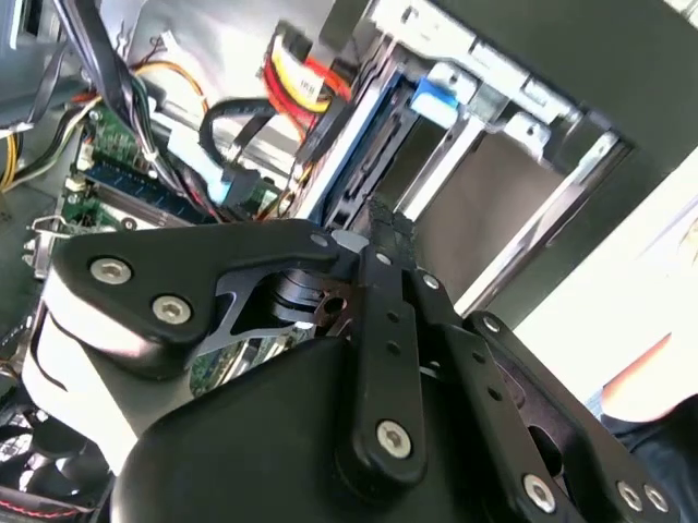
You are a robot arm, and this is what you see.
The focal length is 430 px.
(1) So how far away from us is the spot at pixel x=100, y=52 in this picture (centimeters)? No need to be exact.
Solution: 18 centimeters
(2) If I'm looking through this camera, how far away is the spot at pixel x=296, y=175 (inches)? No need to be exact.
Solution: 10 inches
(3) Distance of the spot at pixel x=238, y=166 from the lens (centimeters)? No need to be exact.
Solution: 15 centimeters
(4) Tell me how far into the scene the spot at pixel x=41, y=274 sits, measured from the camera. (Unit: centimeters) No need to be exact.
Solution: 34 centimeters
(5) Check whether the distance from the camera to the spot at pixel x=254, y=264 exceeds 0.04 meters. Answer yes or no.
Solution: yes
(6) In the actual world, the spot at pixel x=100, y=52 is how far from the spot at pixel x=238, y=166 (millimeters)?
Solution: 92 millimeters
